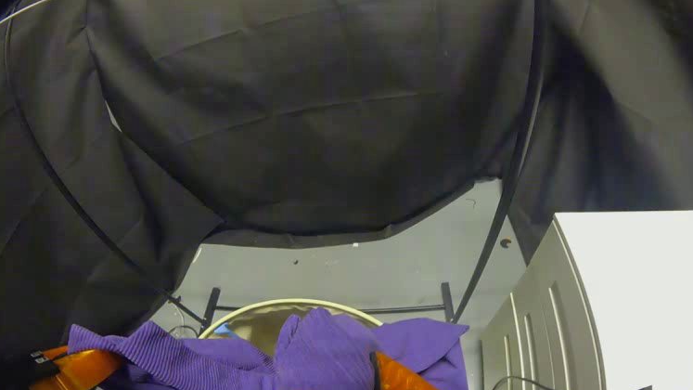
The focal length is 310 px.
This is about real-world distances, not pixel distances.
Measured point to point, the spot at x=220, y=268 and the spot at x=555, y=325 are 105.0 centimeters apart.
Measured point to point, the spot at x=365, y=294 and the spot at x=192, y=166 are 77.3 centimeters apart.
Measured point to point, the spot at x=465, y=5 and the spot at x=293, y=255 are 112.9 centimeters apart.
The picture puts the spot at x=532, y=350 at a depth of 38.1 centimeters.
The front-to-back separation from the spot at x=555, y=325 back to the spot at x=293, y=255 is 69.8 centimeters.
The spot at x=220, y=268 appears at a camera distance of 100.7 centimeters.
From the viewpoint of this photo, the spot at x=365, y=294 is 85.4 centimeters away.
